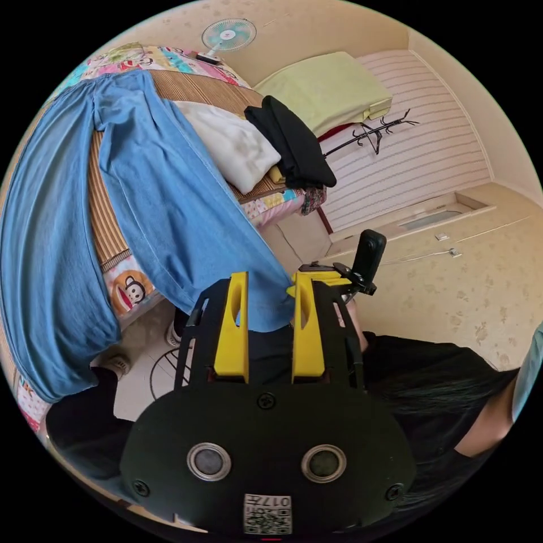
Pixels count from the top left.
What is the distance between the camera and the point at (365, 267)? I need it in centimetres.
23.0 cm.

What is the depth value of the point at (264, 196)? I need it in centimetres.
46.5 cm.

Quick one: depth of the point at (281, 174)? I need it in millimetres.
496 mm.

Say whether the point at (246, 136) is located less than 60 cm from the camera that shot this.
Yep.

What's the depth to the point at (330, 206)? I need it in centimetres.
216.7 cm.

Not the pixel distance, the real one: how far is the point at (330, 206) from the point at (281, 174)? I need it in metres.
1.975 m.

